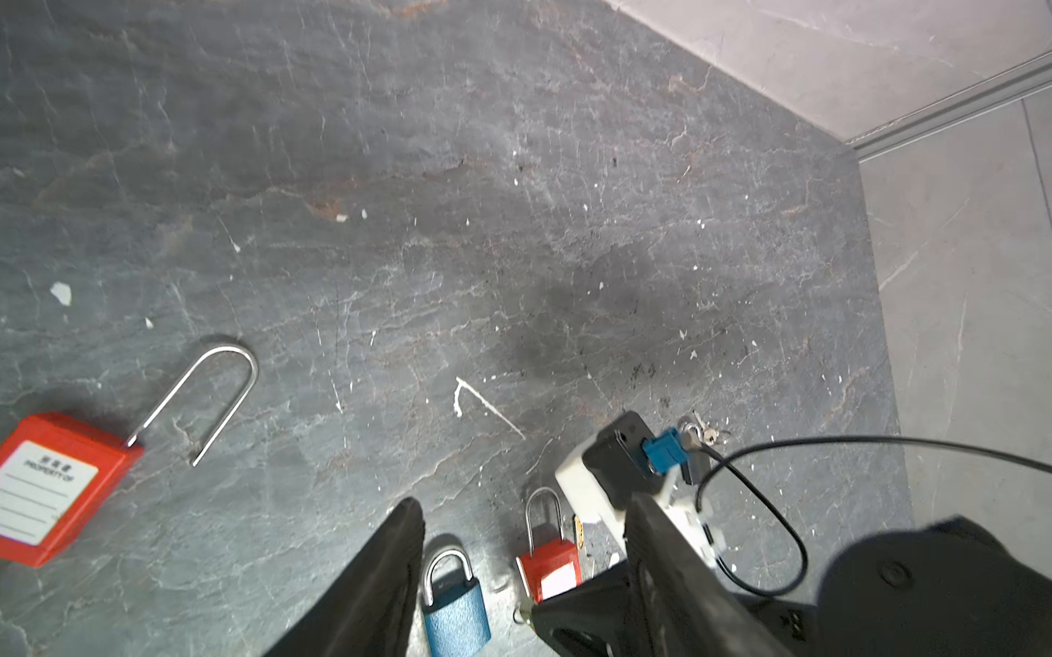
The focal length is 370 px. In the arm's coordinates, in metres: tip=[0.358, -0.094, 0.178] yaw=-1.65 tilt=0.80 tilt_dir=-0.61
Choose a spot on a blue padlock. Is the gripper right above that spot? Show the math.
Blue padlock: at (455, 612)
Going straight down, the gripper lands at: (401, 446)
Error right in the picture ≈ 0.036 m
Error up in the picture ≈ -0.093 m
Picture right, in the arm's axes = (cos(yaw), sin(yaw)) = (cos(-1.65), sin(-1.65)) = (-0.079, -0.997)
Picture up, in the arm's axes = (-sin(yaw), cos(yaw)) = (0.997, -0.079)
Move = error right × picture right + error up × picture up = 0.036 × (-0.079, -0.997) + (-0.093) × (0.997, -0.079) = (-0.096, -0.029) m
New position = tip + move = (0.358, -0.094) + (-0.096, -0.029) = (0.262, -0.123) m
Distance to move = √((-0.096)² + (-0.029)²) = 0.100 m
Lined up (within 0.02 m)? 0.100 ≥ 0.02, so no
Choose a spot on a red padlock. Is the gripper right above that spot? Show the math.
Red padlock: at (549, 569)
Going straight down, the gripper lands at: (401, 446)
Error right in the picture ≈ 0.101 m
Error up in the picture ≈ -0.080 m
Picture right, in the arm's axes = (cos(yaw), sin(yaw)) = (cos(-1.65), sin(-1.65)) = (-0.079, -0.997)
Picture up, in the arm's axes = (-sin(yaw), cos(yaw)) = (0.997, -0.079)
Move = error right × picture right + error up × picture up = 0.101 × (-0.079, -0.997) + (-0.080) × (0.997, -0.079) = (-0.088, -0.094) m
New position = tip + move = (0.358, -0.094) + (-0.088, -0.094) = (0.270, -0.188) m
Distance to move = √((-0.088)² + (-0.094)²) = 0.129 m
Lined up (within 0.02 m)? 0.129 ≥ 0.02, so no
